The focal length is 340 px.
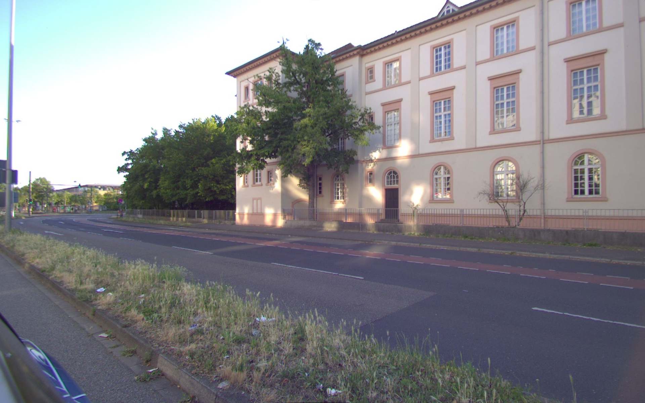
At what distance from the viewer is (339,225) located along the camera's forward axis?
825 inches

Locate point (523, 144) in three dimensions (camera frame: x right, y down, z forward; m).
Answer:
(10.96, -2.90, 17.82)

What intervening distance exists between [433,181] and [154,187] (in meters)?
31.1

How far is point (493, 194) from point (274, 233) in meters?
12.3

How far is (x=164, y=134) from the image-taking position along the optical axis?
41.1 m

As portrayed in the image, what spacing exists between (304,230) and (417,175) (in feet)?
26.9

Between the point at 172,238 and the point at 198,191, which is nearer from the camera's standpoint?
the point at 172,238

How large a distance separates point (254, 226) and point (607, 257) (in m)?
21.6

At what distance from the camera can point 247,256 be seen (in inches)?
412

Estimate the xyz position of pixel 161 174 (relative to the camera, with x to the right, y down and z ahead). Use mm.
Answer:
(-16407, -2631, 35282)

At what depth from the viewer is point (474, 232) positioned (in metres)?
15.5

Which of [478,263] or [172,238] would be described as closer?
[478,263]

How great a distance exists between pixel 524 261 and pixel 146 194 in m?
37.0

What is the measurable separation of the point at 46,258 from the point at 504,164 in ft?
78.3

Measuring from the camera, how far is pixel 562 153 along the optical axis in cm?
1672

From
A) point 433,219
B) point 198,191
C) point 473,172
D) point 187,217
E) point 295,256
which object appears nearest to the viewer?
point 295,256

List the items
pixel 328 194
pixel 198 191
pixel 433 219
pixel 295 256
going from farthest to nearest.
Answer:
pixel 198 191, pixel 328 194, pixel 433 219, pixel 295 256

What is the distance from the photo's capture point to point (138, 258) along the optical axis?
32.5 ft

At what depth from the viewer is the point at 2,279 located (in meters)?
7.06

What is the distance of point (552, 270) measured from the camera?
821cm

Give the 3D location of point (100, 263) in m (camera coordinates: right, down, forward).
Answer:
(-4.80, 1.36, 7.43)

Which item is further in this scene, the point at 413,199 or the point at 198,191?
the point at 198,191

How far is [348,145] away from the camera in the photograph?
83.0ft
